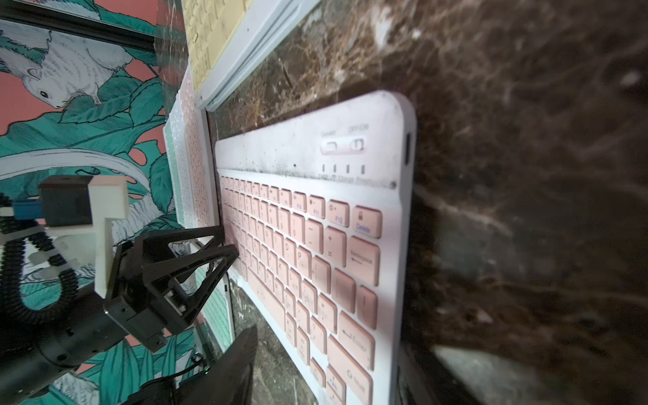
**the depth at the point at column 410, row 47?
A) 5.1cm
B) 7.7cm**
B) 7.7cm

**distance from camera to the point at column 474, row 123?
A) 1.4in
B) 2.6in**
B) 2.6in

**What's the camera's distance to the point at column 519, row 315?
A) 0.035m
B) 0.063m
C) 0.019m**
B) 0.063m

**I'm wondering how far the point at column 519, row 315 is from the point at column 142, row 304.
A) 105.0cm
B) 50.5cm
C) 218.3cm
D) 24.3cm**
D) 24.3cm

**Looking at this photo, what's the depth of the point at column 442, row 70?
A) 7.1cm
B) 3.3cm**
A) 7.1cm

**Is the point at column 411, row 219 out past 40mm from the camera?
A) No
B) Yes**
B) Yes

